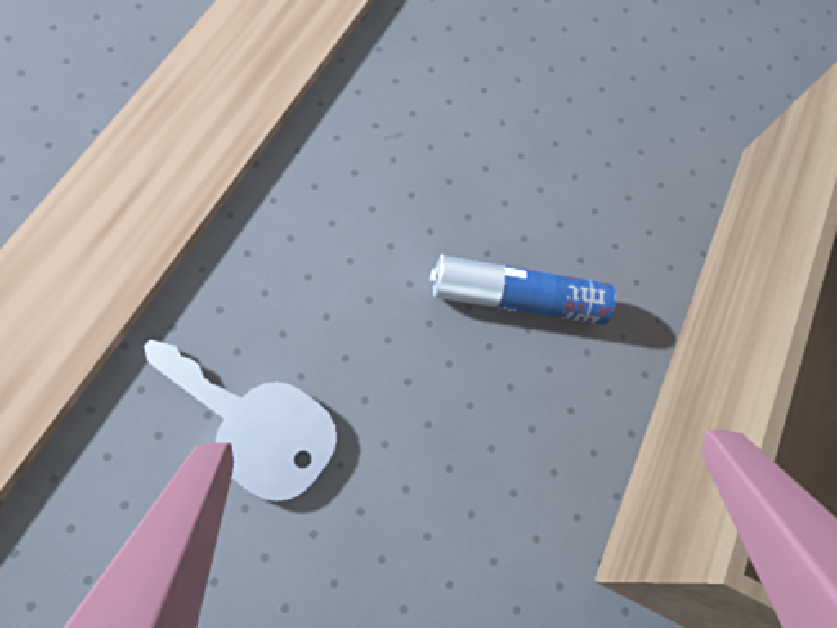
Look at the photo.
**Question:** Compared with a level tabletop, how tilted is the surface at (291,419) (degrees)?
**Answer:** 0 degrees

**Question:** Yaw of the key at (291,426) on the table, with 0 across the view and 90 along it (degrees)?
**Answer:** 35 degrees

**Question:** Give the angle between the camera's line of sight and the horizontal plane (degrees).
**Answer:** 68 degrees

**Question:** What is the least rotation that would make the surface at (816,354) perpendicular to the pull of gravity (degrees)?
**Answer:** 0 degrees

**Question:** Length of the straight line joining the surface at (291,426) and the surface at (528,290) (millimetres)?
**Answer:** 64mm

